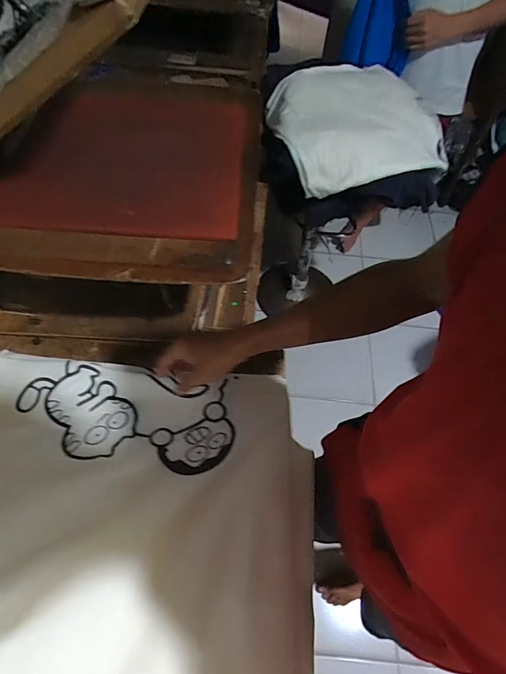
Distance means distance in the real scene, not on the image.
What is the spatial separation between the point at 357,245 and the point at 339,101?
3.515 feet

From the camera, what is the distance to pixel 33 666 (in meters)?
0.39

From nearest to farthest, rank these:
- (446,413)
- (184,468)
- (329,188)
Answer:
(446,413) → (184,468) → (329,188)

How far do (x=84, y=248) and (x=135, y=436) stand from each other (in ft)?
0.94

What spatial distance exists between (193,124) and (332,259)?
1.20m

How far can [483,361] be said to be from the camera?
208 millimetres

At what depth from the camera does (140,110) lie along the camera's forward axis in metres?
0.84

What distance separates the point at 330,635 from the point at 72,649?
104.0cm

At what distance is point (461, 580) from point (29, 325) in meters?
0.71

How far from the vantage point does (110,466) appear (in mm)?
542

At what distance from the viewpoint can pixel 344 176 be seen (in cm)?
95.2

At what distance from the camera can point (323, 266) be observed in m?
1.93

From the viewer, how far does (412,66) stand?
1.19 m

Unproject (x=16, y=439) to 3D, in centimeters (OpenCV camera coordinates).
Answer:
(-33.1, 14.4, 55.2)

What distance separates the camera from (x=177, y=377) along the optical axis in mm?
621

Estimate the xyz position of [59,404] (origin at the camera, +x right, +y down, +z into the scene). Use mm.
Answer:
(-296, 102, 602)

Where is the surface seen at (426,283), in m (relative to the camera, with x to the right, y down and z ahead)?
(0.198, -0.061, 0.452)

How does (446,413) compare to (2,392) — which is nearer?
(446,413)

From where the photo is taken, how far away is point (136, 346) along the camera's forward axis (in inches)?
27.07

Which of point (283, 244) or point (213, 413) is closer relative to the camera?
point (213, 413)

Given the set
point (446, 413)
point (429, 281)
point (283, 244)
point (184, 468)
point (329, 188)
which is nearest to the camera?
point (446, 413)

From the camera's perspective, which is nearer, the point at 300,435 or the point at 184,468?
the point at 184,468

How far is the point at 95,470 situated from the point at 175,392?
0.508ft
